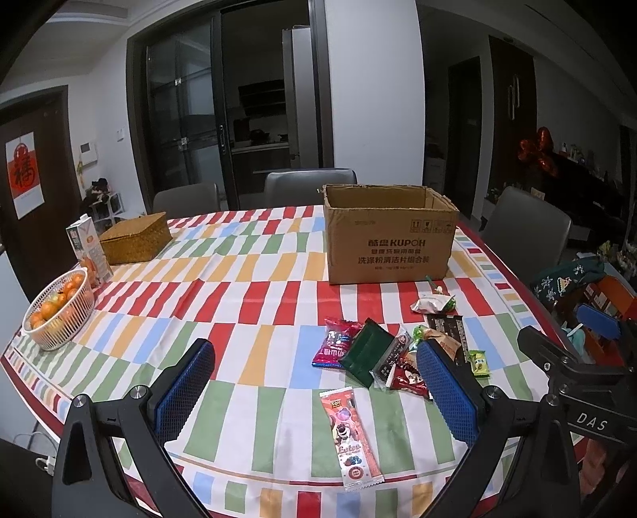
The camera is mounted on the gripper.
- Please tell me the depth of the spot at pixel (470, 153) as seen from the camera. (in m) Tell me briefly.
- Around 2.343 m.
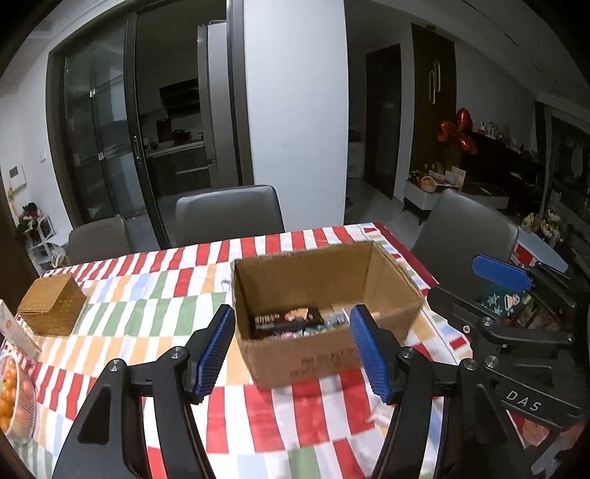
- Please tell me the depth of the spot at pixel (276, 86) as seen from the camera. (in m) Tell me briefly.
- Around 1.016 m.
